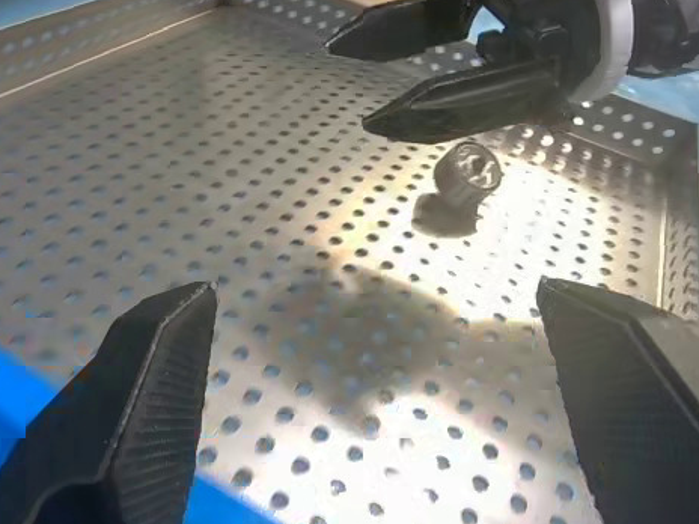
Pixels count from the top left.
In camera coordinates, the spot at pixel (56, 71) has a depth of 38 cm.
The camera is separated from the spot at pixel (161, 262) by 27 cm.
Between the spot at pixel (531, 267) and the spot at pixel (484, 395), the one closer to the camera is the spot at pixel (484, 395).
